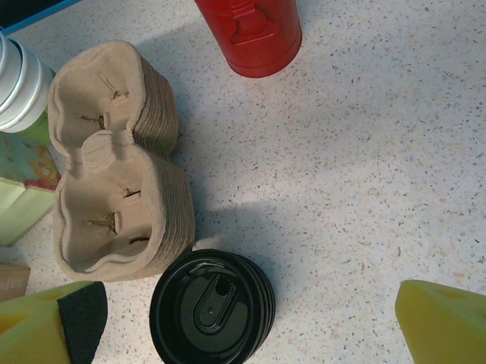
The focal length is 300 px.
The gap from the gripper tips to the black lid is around 6.6 inches.
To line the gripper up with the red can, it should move 0.4 inches right and 3.0 inches up.
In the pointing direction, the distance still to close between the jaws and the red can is 9.1 inches.
